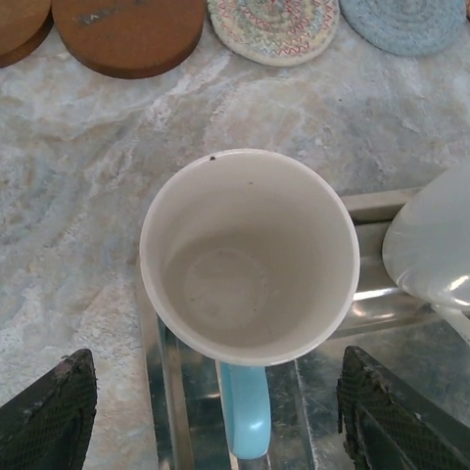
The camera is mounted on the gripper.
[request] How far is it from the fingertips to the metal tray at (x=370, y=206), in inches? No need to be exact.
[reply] Around 8 inches.
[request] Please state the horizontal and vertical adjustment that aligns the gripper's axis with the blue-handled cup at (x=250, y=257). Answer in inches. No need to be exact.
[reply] 1 inch right, 2 inches down.
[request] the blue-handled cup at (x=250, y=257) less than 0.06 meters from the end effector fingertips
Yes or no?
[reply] No.
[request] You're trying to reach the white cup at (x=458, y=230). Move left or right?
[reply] Right.
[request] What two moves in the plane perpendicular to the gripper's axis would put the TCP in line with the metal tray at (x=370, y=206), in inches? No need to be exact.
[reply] It's 4 inches right and 1 inch down in the gripper's frame.
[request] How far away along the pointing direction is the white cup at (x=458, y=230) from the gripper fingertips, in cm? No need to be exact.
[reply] Around 8 centimeters.
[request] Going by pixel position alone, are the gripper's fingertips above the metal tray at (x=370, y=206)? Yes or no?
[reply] No.
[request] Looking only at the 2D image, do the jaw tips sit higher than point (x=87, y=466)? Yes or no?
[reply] Yes.
